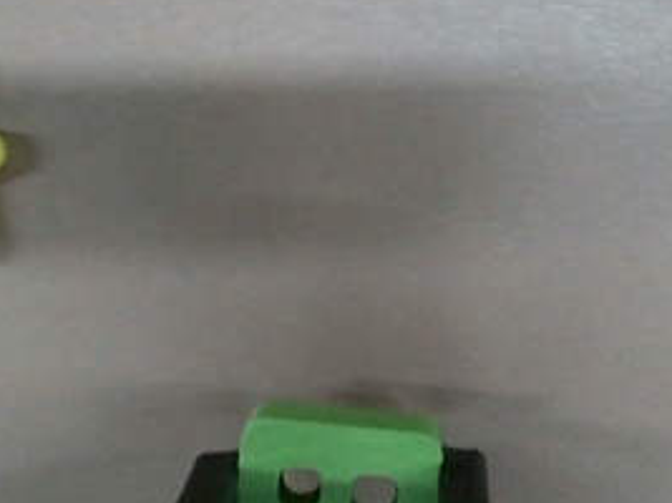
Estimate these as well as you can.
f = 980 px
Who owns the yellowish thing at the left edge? I can't tell from the photo who owns it.
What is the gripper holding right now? Nothing that can be seen.
Range to the spot at (300,313)? Answer in cm. Format: JSON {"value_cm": 17.1}
So how far is the spot at (600,106) from the spot at (592,355)? Answer in cm. Format: JSON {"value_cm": 4.3}
Checking: how far is the spot at (341,486) from my camera right now? Answer in cm. Format: JSON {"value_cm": 15.2}
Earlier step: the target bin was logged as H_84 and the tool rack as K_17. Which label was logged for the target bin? H_84
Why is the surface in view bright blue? It isn't blue; it's grey.
